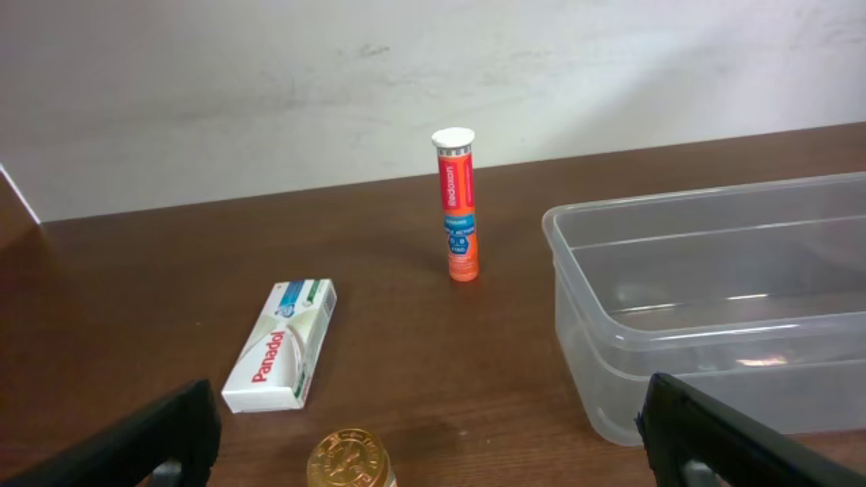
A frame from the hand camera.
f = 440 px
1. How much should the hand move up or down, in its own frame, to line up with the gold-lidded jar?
Nudge it 11cm down.
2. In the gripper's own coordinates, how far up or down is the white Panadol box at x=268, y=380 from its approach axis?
It's 14cm down.
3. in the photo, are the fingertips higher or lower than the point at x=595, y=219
The fingertips are lower in the photo.
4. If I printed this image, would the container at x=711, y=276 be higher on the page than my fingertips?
Yes.
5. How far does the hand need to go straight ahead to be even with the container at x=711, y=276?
Roughly 22cm ahead of the tips.
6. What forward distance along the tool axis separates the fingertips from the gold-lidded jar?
7cm from the fingertips.
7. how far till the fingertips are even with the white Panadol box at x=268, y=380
It's 15cm.
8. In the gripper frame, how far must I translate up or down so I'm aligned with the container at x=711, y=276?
You'd move 10cm down.
